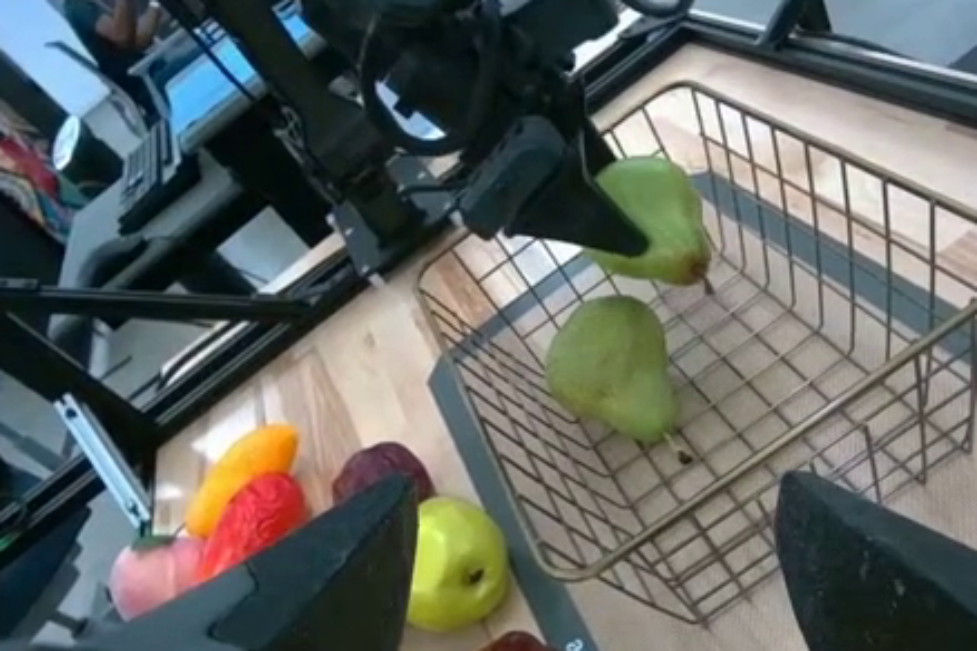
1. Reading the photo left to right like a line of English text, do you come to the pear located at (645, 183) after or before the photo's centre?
after
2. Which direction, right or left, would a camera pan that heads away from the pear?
left
